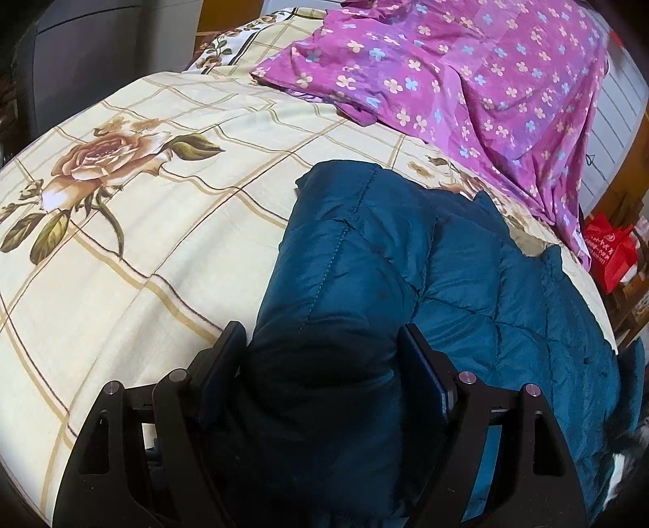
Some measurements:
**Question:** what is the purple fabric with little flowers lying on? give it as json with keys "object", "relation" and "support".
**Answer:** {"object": "purple floral fabric", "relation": "on", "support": "bed"}

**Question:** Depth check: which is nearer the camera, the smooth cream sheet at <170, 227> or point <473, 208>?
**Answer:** the smooth cream sheet at <170, 227>

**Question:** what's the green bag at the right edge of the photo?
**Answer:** the bag there is red, not green.

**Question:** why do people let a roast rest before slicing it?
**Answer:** resting lets the juices settle back into the meat so less runs out when you cut it.

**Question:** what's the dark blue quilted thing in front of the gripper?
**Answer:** it looks like a puffy padded jacket or similar quilted item.

